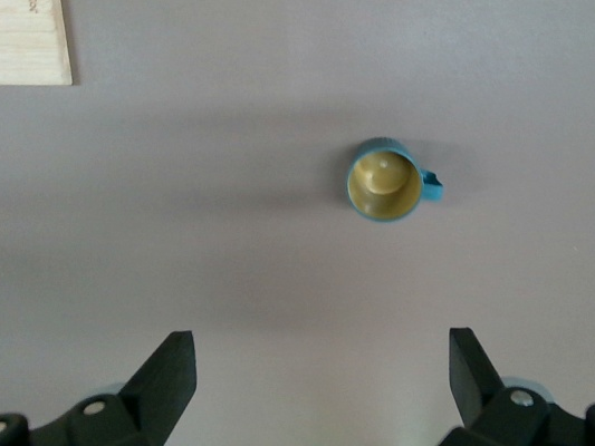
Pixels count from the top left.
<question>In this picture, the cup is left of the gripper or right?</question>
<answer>Right.</answer>
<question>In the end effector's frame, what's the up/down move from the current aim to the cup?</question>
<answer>Up 0.4 in.</answer>
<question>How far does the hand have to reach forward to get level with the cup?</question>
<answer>15.4 in.</answer>
